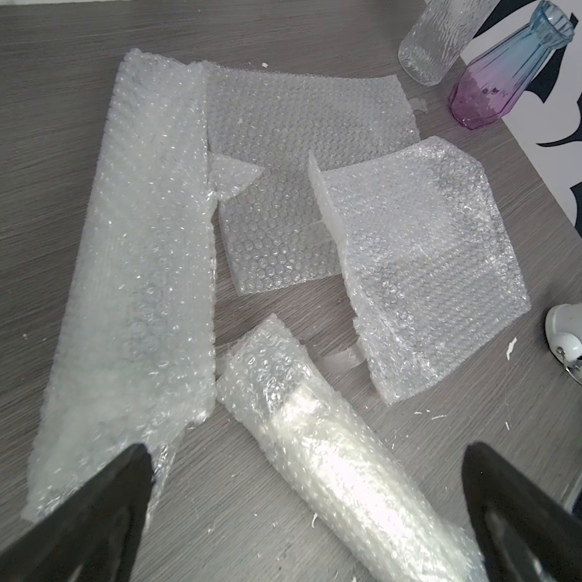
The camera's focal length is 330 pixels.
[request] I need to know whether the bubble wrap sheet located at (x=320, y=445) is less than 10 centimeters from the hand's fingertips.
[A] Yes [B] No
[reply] B
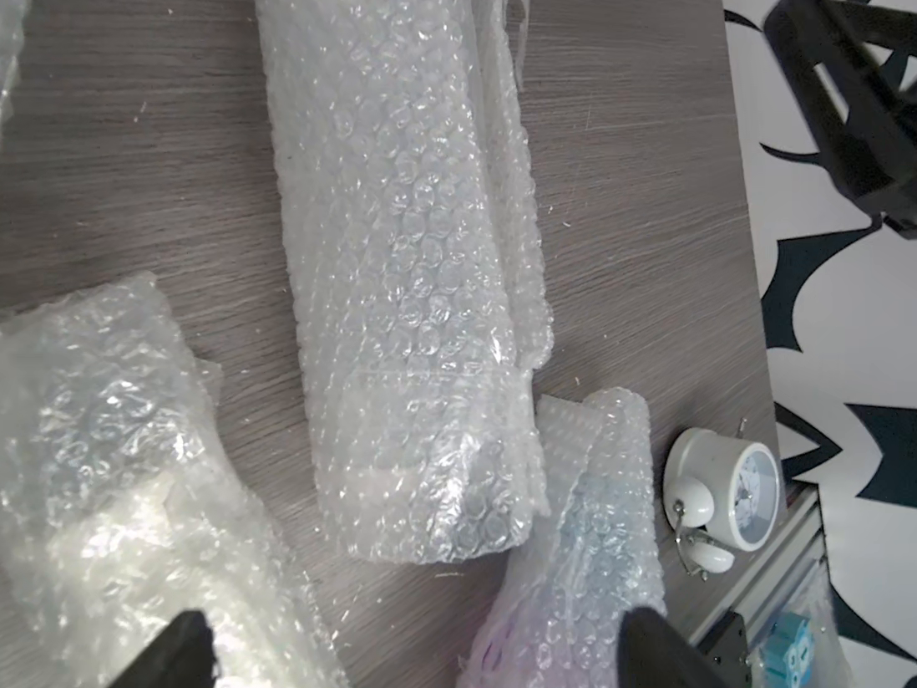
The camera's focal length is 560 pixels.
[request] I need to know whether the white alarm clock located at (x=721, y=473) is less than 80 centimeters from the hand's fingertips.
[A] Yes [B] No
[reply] A
